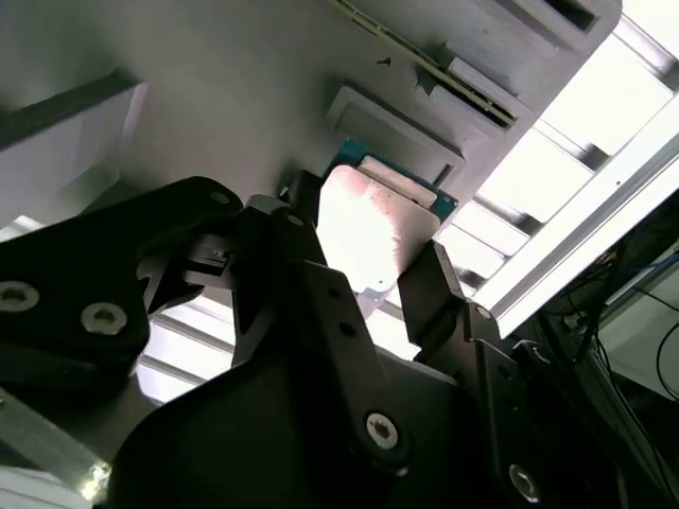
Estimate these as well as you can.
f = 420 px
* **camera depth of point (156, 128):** 17.7 cm.
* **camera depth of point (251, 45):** 15.8 cm.
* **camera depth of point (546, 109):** 17.1 cm.
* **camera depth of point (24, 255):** 6.9 cm.
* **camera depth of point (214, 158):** 18.3 cm.
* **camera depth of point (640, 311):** 110.9 cm.
